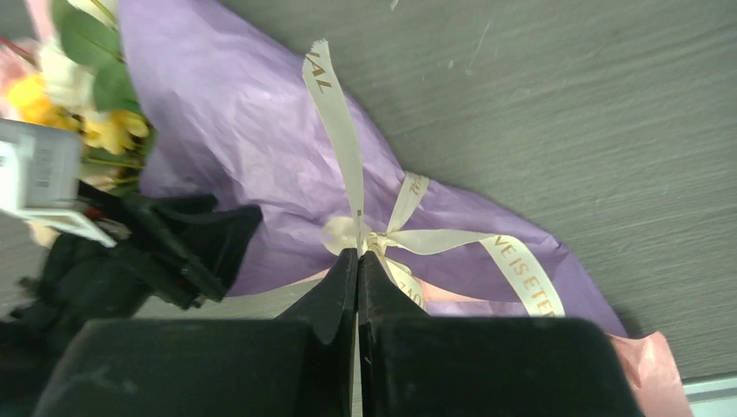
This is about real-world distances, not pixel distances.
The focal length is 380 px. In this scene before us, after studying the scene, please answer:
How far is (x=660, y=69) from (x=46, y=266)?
0.469 m

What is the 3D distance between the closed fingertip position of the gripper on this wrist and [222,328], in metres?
0.116

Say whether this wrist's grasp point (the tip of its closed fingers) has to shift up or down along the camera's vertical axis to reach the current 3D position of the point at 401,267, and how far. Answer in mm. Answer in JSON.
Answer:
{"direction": "down", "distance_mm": 23}

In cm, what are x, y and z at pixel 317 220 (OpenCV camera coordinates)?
(-3.8, 0.6, 31.3)

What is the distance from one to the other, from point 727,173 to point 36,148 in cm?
48.4

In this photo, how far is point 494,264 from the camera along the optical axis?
0.905 ft

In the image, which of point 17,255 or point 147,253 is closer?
point 147,253

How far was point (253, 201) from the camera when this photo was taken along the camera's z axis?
30.6cm

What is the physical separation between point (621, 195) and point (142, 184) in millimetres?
422

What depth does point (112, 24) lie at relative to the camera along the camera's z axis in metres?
0.282

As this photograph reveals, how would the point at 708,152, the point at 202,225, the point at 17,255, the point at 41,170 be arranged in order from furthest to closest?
1. the point at 17,255
2. the point at 708,152
3. the point at 202,225
4. the point at 41,170

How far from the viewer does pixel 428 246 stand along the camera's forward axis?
0.955 feet

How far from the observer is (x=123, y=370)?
0.102 feet

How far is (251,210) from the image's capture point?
30.7 cm

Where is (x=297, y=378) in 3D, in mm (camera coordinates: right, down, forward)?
(-6, 16, 35)

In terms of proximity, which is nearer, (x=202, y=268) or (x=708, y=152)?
(x=202, y=268)

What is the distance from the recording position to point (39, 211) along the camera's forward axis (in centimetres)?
18.8

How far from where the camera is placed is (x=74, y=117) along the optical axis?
1.035 feet

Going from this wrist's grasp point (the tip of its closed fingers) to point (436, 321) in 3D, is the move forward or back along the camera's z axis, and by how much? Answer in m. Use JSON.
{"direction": "back", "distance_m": 0.115}

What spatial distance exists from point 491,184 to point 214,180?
0.243 metres

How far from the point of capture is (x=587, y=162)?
323 mm

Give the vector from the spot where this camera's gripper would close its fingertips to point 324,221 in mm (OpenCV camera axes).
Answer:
(-30, -12, 163)

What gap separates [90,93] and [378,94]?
227mm

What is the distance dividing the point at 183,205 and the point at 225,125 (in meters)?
0.089

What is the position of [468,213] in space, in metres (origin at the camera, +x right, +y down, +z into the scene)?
(0.089, 0.000, 0.323)

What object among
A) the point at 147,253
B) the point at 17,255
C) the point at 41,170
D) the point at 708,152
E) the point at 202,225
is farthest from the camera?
the point at 17,255

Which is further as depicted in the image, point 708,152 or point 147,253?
point 708,152
